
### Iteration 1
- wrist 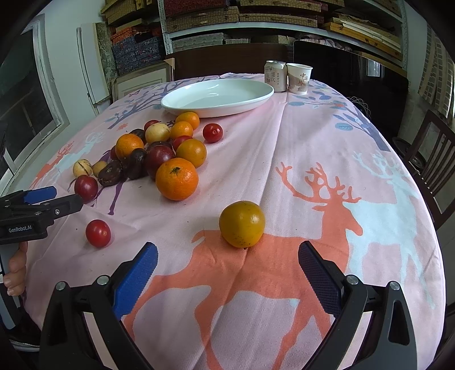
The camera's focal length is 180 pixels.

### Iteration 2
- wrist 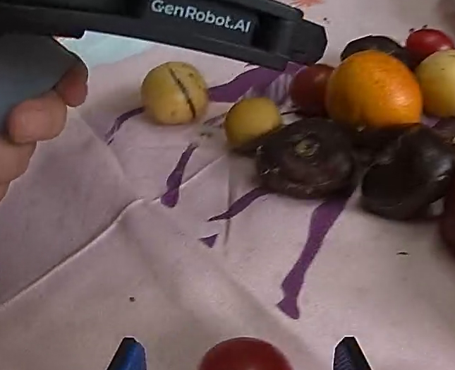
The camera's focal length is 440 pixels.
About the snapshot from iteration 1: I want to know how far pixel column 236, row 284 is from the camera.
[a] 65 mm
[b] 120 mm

[b]

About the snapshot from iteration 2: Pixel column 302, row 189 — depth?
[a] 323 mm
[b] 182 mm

[b]

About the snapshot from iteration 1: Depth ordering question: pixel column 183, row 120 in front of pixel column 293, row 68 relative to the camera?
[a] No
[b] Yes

[b]

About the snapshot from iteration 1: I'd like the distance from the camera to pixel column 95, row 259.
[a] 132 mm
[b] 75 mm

[a]

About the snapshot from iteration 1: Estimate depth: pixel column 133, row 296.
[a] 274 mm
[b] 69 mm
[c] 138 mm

[b]

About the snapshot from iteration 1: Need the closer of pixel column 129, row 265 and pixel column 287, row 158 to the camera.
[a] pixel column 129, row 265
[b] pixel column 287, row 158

[a]

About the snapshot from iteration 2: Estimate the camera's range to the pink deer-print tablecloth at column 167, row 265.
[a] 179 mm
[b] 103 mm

[a]

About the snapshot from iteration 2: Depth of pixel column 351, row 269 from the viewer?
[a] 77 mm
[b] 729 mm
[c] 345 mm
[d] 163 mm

[d]

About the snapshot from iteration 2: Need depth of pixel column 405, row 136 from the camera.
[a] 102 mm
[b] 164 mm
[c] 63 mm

[b]

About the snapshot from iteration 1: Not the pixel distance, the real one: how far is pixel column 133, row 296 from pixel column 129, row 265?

16 mm

